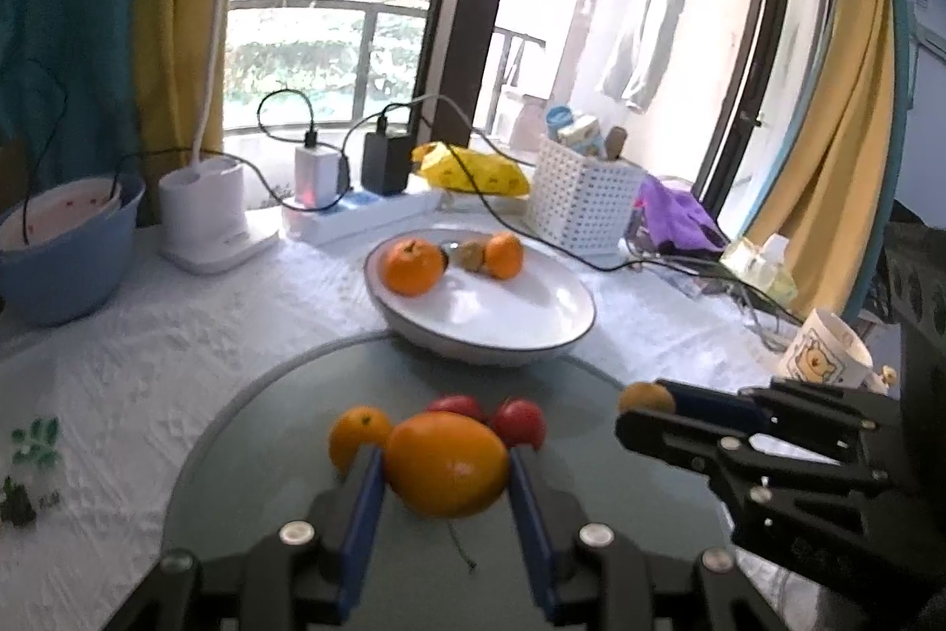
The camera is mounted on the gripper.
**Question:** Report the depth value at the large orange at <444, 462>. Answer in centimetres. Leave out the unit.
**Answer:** 10.7

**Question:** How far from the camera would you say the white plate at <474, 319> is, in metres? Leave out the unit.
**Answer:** 0.306

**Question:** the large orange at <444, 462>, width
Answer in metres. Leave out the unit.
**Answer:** 0.035

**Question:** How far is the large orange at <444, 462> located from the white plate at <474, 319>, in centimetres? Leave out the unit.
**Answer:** 20.8

